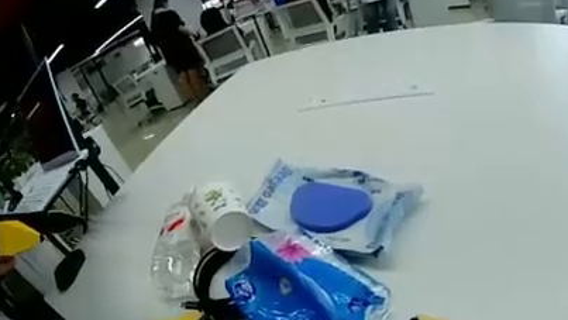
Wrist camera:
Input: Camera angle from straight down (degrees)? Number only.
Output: 59
